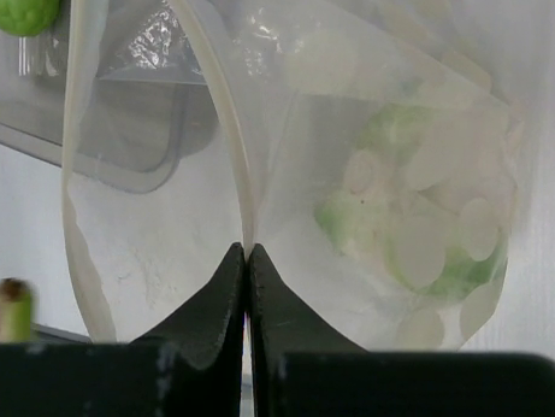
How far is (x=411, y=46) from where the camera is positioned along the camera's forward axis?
0.337m

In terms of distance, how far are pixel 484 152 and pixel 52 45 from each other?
412mm

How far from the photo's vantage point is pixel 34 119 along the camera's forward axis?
17.75 inches

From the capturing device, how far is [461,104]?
1.070 ft

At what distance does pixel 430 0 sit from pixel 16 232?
0.511 m

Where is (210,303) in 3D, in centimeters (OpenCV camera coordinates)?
(-1.5, 1.9, 10.1)

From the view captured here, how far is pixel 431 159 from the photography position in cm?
33.2

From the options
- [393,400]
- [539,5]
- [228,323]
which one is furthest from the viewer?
[539,5]

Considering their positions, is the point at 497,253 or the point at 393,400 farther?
the point at 497,253

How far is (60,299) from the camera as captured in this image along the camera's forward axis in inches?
21.66

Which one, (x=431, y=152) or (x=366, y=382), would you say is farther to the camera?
(x=431, y=152)

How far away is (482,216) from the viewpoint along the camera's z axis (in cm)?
33.0

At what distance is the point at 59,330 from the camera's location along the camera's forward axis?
56.2cm

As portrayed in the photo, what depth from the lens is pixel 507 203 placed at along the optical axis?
327 mm

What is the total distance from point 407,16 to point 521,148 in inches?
4.59

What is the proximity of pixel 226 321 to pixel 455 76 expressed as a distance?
0.289m

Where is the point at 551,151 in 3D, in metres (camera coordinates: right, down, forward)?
(0.171, -0.036, 0.311)
